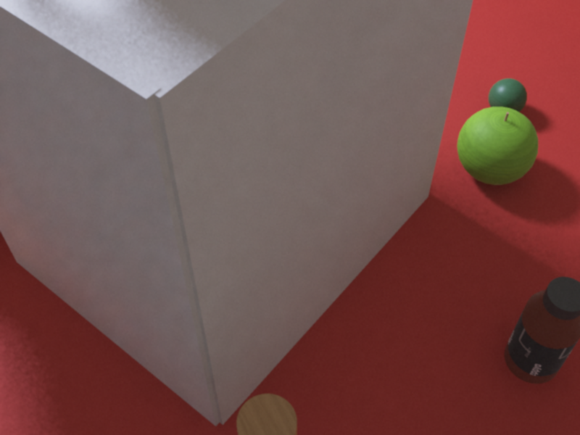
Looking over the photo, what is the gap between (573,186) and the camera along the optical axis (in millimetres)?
767

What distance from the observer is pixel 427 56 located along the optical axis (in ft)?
1.822

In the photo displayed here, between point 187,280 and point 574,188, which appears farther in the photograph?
point 574,188

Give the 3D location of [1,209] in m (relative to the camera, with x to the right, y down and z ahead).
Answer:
(-0.233, -0.006, 0.622)

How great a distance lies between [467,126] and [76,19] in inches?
18.45

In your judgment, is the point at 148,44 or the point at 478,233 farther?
the point at 478,233

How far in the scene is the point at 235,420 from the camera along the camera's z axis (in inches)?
24.53

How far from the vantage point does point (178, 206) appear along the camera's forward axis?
1.278 feet

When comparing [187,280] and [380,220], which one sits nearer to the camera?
[187,280]

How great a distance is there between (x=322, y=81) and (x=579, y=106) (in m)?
0.491

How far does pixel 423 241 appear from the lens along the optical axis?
728 millimetres

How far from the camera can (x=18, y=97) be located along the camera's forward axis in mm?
427

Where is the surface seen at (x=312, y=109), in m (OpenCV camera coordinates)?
(0.013, -0.063, 0.451)

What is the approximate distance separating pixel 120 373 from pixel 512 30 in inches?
23.51

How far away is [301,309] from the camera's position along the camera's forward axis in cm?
62.8

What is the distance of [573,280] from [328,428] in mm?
223

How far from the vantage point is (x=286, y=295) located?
0.581 meters
